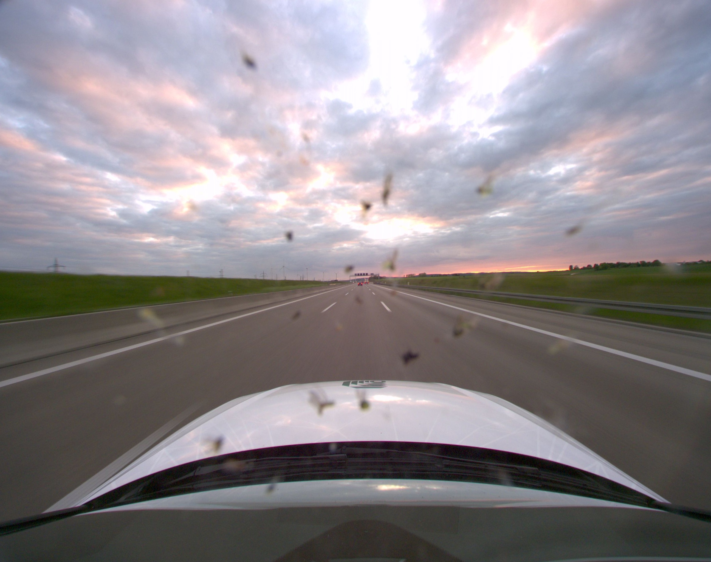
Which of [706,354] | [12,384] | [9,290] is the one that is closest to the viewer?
[12,384]

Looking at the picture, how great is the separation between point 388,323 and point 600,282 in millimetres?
11689

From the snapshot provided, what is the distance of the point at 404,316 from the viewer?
11.3m

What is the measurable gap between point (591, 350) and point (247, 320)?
36.1 feet

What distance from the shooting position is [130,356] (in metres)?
5.70

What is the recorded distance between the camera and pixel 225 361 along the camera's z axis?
17.1ft

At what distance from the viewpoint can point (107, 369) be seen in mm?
4821

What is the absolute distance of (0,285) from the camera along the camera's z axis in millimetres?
23224

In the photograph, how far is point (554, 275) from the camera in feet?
57.9

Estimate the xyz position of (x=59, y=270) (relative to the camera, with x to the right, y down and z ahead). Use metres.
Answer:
(-33.87, -0.95, 29.95)

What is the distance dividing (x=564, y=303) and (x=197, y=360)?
48.1 ft

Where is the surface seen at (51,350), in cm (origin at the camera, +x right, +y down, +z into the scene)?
(-679, 154, 585)

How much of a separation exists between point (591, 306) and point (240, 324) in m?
14.2

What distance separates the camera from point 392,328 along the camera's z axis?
331 inches

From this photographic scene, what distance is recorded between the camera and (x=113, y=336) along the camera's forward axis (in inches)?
287

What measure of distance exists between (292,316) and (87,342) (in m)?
6.57

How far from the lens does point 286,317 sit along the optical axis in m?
11.6

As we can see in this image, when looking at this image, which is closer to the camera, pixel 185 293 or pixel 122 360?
pixel 122 360

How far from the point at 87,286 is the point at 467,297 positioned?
40.7 meters

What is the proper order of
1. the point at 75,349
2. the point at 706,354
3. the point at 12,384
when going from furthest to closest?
1. the point at 75,349
2. the point at 706,354
3. the point at 12,384

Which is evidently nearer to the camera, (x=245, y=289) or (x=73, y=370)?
(x=73, y=370)

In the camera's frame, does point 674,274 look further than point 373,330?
Yes

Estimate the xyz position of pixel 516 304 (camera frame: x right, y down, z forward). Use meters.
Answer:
(8.85, 1.40, 15.11)
